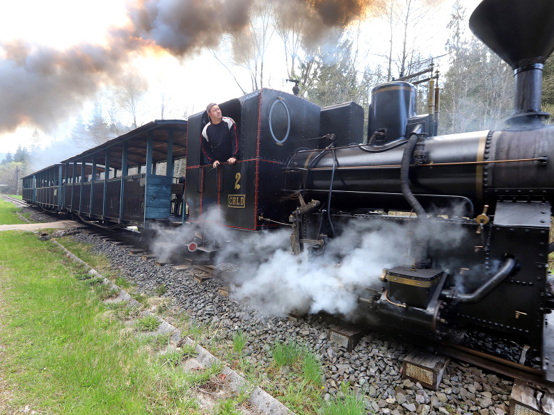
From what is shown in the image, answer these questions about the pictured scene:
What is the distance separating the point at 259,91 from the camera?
4.83 m

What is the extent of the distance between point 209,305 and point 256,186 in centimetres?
190

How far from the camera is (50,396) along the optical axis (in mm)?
2580

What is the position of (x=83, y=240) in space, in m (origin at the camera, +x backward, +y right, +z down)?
(-10.91, -6.60, 1.12)

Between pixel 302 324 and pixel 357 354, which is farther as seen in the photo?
pixel 302 324

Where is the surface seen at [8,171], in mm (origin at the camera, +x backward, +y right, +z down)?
(-75851, -63758, -8603)

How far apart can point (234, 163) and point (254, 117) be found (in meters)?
0.81

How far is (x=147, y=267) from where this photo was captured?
7019 mm

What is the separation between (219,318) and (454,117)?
13.4 m

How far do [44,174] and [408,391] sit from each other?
1072 inches

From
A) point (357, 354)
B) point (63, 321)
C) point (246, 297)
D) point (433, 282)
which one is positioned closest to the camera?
point (433, 282)

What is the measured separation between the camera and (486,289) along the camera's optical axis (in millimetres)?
2614

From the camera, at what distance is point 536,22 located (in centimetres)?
284

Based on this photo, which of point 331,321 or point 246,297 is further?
point 246,297

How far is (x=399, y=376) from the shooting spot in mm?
2954

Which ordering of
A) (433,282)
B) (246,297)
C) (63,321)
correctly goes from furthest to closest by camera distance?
1. (246,297)
2. (63,321)
3. (433,282)

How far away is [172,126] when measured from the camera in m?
8.05

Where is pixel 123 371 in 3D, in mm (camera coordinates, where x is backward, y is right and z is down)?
(-2915, -1402, 1501)

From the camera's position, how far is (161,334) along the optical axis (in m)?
3.74

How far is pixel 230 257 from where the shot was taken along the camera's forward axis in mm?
5879

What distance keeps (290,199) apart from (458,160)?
247 cm

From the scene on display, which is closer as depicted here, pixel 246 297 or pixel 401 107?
pixel 401 107

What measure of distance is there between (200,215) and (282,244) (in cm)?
200
